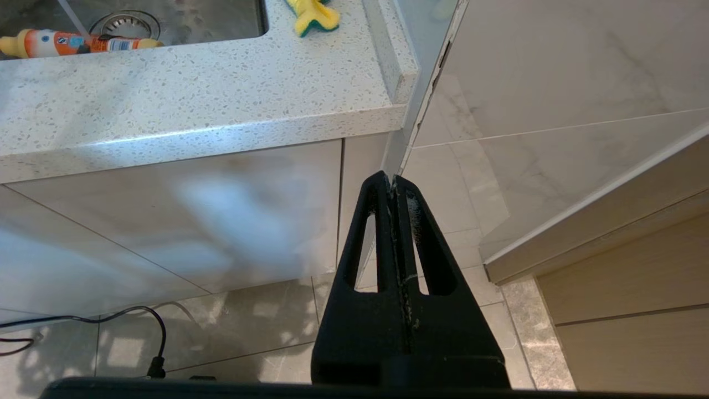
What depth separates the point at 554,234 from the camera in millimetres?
779

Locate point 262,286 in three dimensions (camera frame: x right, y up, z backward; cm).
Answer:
(-27.4, -25.5, -106.9)

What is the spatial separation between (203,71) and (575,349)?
47.25 inches

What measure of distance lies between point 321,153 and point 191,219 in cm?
23.2

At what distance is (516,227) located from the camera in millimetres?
786

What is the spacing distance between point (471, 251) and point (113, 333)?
3.484ft

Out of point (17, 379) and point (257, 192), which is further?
point (17, 379)

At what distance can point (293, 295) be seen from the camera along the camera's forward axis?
1.067 metres

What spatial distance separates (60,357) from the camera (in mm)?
1035

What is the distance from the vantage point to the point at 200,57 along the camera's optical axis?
33.8cm

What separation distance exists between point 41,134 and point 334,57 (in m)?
0.260

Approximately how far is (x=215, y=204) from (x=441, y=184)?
305 millimetres

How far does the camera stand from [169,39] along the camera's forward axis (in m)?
0.642

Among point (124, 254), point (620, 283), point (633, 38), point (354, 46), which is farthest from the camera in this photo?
point (620, 283)

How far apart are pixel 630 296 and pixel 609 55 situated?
766 millimetres

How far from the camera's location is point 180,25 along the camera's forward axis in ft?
2.149

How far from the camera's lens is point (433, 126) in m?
0.341

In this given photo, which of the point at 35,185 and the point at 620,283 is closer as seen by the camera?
the point at 35,185

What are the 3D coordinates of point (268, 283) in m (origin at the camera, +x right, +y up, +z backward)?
(-0.250, -0.240, -1.043)

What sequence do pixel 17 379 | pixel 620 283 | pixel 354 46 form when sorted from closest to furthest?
1. pixel 354 46
2. pixel 620 283
3. pixel 17 379

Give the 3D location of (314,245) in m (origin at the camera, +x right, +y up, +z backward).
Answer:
(-0.085, -0.095, -0.760)

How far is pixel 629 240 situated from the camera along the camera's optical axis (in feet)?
2.502

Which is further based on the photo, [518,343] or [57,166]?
[518,343]
